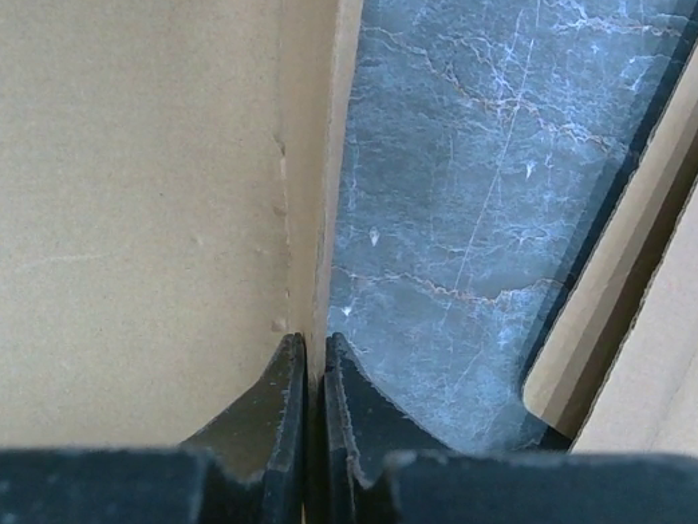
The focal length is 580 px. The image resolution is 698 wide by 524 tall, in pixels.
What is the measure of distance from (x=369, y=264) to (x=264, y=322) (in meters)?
0.04

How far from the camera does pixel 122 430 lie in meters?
0.16

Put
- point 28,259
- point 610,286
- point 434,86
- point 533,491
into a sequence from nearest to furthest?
point 533,491 < point 28,259 < point 434,86 < point 610,286

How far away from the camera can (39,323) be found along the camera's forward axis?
151mm

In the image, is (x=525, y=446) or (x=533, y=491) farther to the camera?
(x=525, y=446)

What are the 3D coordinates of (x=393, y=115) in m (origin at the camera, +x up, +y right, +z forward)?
(0.043, 0.013, 0.174)

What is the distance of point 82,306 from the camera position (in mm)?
153

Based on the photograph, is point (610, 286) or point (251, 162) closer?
point (251, 162)

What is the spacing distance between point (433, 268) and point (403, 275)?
1.0cm

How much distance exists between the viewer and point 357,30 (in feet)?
0.54

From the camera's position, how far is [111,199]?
0.15 meters

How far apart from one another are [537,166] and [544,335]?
0.06 metres

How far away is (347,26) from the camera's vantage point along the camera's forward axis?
16.3cm

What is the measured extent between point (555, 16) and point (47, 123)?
0.15 m

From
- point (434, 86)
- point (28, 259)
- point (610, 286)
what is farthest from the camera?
point (610, 286)

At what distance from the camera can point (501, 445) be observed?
20.8cm

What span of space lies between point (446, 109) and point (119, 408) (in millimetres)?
131

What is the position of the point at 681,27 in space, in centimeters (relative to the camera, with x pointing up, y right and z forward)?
(7.9, 11.2, 20.2)

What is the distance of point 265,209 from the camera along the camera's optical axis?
0.542 ft

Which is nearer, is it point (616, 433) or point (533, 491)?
point (533, 491)

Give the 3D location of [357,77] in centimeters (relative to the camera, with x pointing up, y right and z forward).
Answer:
(5.3, 0.2, 16.8)

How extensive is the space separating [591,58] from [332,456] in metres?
0.17

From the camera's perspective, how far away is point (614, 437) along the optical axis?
20.2 centimetres
